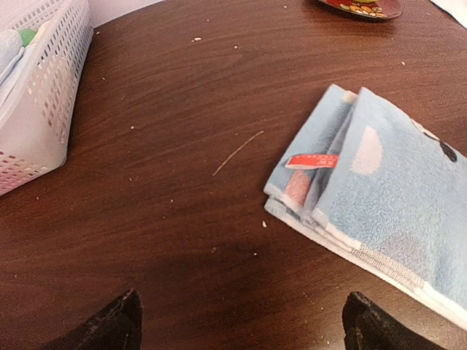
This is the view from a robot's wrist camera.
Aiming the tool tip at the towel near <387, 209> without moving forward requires 9.8 centimeters to the right and 1.0 centimeters up.
